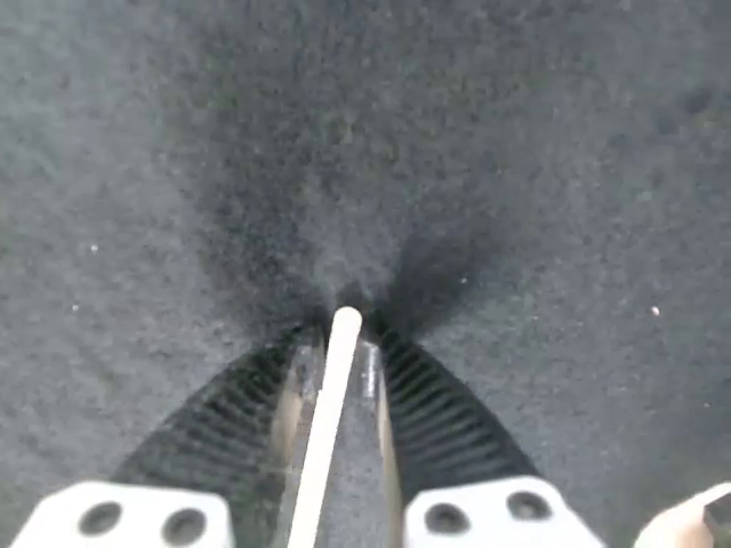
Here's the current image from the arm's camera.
Question: please estimate depth for the point at [157, 327]
Say it as you would aloud.
Answer: thirteen centimetres

Question: Compute the depth of the point at [296, 323] in camera coordinates. Say it as you would aloud.
Answer: thirteen centimetres

Question: In terms of depth, which comes first from the camera: the point at [688, 475] or the point at [126, 532]?
Answer: the point at [126, 532]

Question: What's the z-distance of the point at [120, 370] from the camera? Say it as you would aloud.
Answer: fourteen centimetres

Question: The point at [418, 206] is how far from the camera? Say it as you would aloud.
Answer: twelve centimetres

Question: i need the depth for the point at [444, 433]
Say it as you would aloud.
Answer: ten centimetres

